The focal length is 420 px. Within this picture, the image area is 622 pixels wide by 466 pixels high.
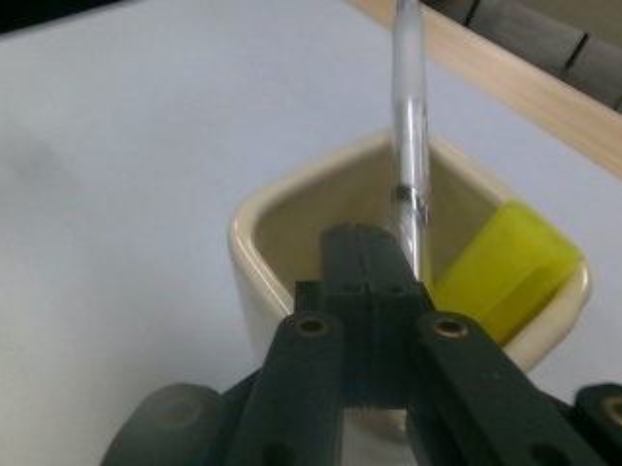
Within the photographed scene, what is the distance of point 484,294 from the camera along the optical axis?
107mm

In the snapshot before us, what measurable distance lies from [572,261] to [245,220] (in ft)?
0.293

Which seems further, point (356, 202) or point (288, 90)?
point (288, 90)

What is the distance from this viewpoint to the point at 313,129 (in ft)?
0.998

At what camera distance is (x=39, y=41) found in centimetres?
36.7

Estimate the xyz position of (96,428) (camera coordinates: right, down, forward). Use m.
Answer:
(-0.095, 0.086, 0.186)

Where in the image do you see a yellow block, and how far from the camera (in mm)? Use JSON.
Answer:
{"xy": [502, 266], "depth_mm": 116}

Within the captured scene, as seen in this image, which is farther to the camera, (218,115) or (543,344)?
(218,115)

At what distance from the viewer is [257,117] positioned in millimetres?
311

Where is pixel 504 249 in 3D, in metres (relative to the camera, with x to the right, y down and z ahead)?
(0.054, 0.005, 0.116)

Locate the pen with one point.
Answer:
[411,125]

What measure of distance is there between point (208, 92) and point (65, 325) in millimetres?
199

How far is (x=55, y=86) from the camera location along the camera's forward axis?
13.02 inches

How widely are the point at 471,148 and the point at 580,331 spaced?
13.8 centimetres

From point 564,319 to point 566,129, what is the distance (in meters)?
0.300

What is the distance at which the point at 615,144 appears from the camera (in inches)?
13.04

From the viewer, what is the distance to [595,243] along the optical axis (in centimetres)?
24.7

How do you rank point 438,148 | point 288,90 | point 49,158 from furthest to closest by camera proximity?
point 288,90, point 49,158, point 438,148

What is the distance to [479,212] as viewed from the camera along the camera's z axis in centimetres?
13.4
